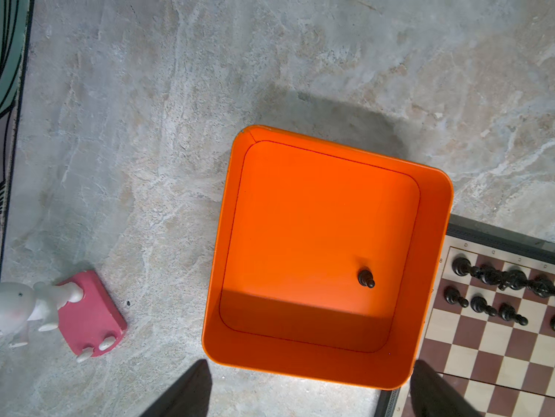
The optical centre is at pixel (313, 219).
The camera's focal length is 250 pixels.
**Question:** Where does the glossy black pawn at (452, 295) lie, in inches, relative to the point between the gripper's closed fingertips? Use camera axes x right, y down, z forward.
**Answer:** (5.7, 0.5, 6.3)

